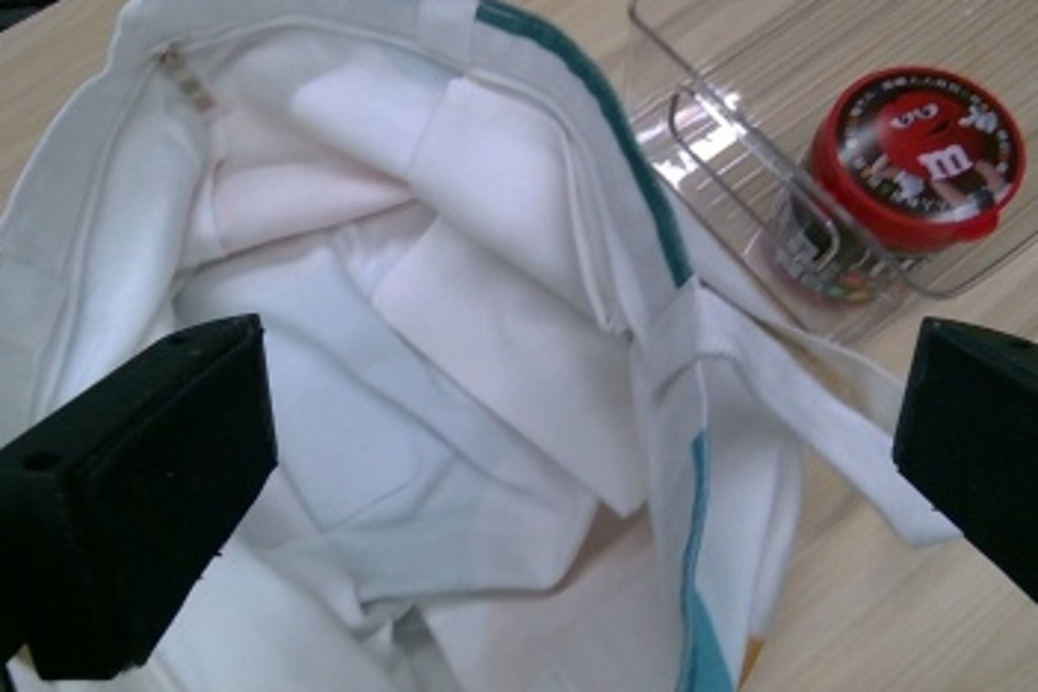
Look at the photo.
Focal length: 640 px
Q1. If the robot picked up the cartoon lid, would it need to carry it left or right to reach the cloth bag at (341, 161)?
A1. left

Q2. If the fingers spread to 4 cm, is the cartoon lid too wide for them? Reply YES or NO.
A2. YES

